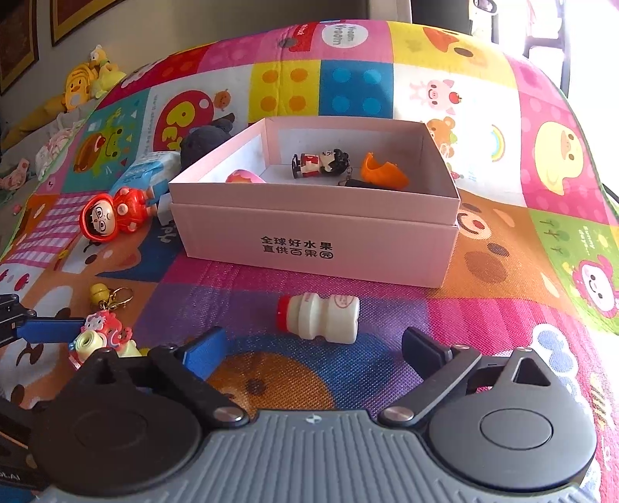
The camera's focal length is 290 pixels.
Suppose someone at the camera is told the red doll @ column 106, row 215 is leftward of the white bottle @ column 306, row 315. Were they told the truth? Yes
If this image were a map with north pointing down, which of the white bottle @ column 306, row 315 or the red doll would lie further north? The white bottle
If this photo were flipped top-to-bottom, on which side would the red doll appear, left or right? Left
